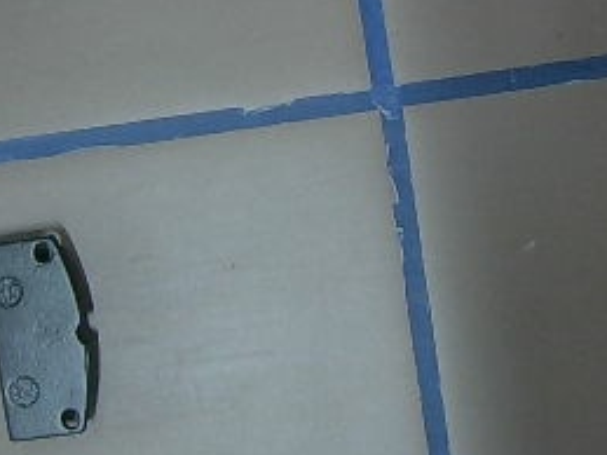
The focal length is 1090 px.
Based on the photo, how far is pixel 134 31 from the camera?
477 mm

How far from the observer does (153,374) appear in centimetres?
50.2

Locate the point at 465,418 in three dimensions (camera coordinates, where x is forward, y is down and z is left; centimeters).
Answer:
(48.9, 8.5, -7.2)

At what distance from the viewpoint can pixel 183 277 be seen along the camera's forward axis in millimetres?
493

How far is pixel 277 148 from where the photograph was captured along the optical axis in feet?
1.570

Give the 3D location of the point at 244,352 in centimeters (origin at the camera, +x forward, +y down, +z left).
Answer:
(49.6, 5.5, 2.5)

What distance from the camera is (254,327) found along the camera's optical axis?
0.493 meters

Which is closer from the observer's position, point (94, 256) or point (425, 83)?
point (425, 83)

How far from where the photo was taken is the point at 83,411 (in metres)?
0.499

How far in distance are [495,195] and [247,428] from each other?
0.152m

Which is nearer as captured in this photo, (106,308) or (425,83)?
(425,83)

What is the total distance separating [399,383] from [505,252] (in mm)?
75

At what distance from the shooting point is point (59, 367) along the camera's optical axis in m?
0.497

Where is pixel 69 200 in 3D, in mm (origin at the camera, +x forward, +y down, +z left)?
(493, -13, 103)

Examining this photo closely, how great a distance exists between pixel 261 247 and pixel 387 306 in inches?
2.43

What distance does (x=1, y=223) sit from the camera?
49.9 cm

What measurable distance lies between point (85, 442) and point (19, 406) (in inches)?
1.31

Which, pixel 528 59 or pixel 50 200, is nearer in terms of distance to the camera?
pixel 528 59

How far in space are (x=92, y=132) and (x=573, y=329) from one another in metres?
0.229

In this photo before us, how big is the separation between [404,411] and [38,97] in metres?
0.213

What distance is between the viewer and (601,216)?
0.467 meters
